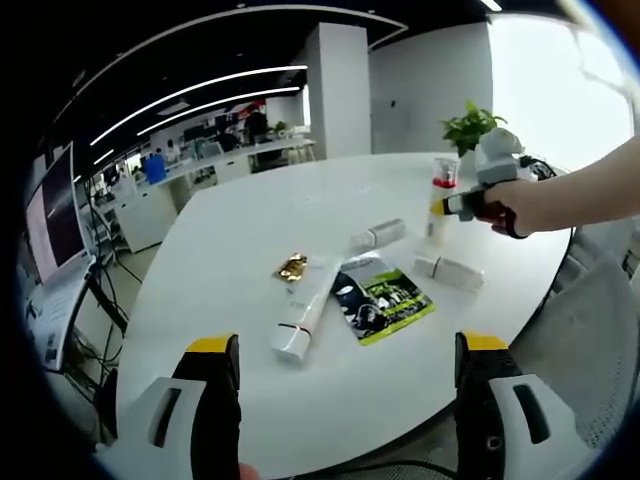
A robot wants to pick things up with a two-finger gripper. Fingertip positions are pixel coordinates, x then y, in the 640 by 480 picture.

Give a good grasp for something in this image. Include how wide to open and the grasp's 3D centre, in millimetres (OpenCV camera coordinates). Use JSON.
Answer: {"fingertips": [[282, 311], [339, 295]], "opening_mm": 85, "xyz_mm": [-42, 80, 287]}

